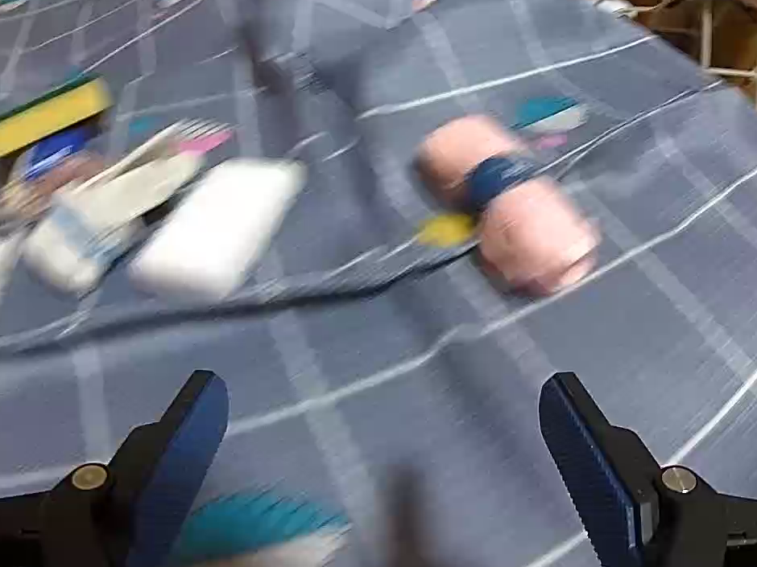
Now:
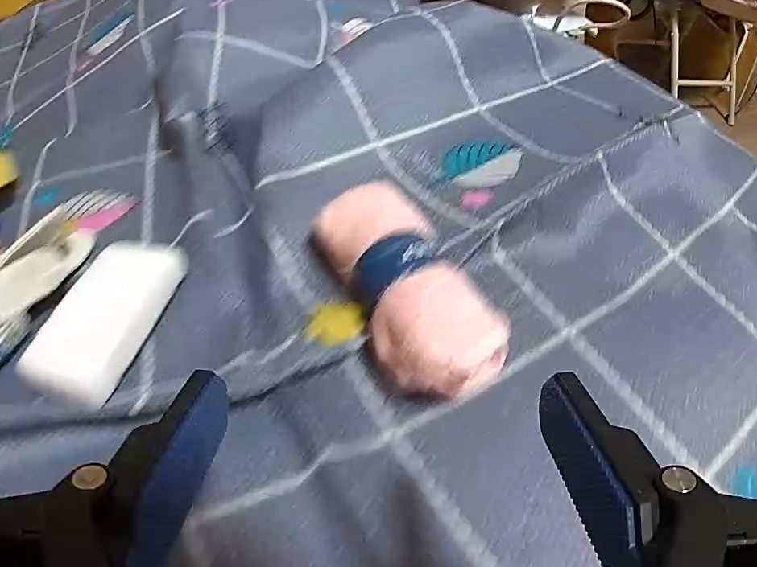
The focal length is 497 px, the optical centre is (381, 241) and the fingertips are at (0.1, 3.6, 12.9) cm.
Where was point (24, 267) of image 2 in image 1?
[136, 178]
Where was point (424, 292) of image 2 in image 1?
[526, 202]
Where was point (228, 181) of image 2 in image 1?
[324, 116]
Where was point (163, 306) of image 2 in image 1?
[285, 212]
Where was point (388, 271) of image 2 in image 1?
[493, 185]
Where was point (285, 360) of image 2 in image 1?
[402, 259]
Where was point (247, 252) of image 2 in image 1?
[355, 173]
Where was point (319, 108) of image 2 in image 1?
[413, 55]
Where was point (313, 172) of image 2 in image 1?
[412, 108]
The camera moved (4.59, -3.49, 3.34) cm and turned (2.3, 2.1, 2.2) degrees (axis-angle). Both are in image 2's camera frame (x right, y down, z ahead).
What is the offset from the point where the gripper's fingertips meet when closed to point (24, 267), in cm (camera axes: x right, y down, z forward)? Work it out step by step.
Same point in image 1: (136, 178)
Lens distortion: too large to triangulate
Depth ~ 22.0 cm
Right of the camera ~ -19.6 cm
Down from the camera ~ 1.4 cm
From the fingertips = (right, down, depth) - fingertips = (-19.6, 1.4, 22.0) - (0.1, 3.6, 12.9) = (-19.7, -2.2, 9.1) cm
Between the fingers? no
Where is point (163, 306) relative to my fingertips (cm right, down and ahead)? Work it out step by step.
Same point in image 1: (285, 212)
Lens distortion: too large to triangulate
Depth ~ 23.3 cm
Right of the camera ~ -11.1 cm
Down from the camera ~ 3.3 cm
From the fingertips = (right, down, depth) - fingertips = (-11.1, 3.3, 23.3) - (0.1, 3.6, 12.9) = (-11.2, -0.3, 10.4) cm
Between the fingers? no
